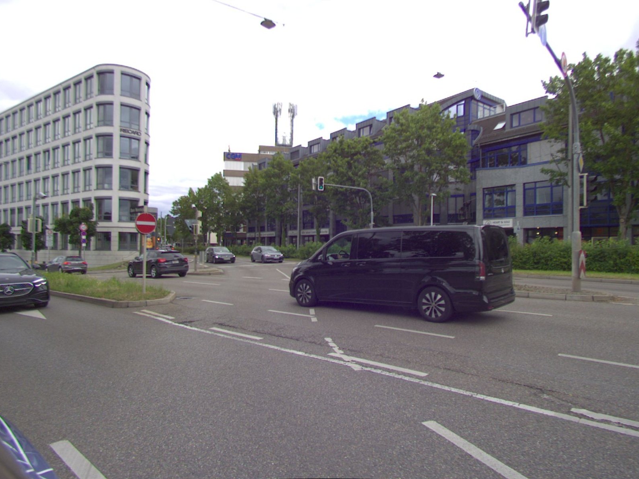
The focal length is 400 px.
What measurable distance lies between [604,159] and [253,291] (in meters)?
23.8

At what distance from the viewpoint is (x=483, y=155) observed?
1441 inches

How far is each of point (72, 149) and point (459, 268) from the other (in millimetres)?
52764

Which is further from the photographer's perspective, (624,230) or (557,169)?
(557,169)

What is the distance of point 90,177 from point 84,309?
40.2 metres

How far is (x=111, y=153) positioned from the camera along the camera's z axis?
4905 cm

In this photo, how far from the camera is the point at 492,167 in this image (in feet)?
138

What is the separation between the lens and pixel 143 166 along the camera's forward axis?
1831 inches

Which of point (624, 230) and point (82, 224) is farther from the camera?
point (82, 224)

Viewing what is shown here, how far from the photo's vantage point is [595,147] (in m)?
23.5

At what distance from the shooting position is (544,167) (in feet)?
103

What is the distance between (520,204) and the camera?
3305 centimetres

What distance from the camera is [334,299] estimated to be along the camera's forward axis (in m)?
9.11

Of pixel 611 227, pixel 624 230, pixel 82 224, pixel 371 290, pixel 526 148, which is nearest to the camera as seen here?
pixel 371 290

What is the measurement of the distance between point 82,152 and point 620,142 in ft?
166

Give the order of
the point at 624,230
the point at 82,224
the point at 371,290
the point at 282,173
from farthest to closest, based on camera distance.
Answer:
the point at 282,173 → the point at 82,224 → the point at 624,230 → the point at 371,290

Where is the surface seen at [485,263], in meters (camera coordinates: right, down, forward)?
(2.84, 0.39, 6.74)

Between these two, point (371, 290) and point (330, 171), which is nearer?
point (371, 290)

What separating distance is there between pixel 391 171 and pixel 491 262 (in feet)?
103

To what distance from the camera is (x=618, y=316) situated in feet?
25.6

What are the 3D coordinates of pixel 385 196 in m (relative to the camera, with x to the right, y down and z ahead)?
(6.62, -4.18, 39.66)

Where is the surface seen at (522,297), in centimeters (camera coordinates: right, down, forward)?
(334, 93, 649)

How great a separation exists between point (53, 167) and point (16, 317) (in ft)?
166
